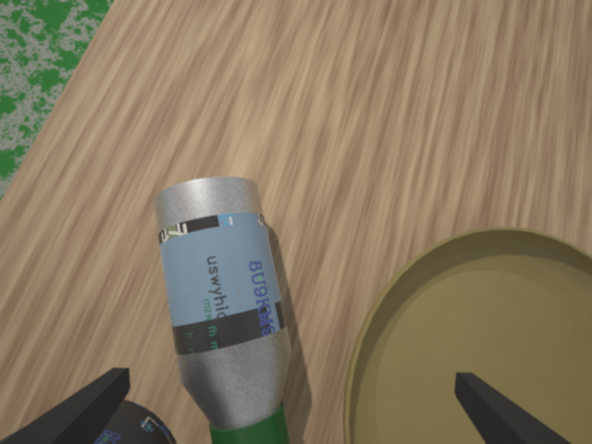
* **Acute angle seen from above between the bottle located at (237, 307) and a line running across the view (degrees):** 77
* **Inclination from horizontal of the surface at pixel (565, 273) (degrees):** 33
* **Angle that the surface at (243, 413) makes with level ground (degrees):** 25
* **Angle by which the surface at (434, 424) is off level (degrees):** 0
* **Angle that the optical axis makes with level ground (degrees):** 75
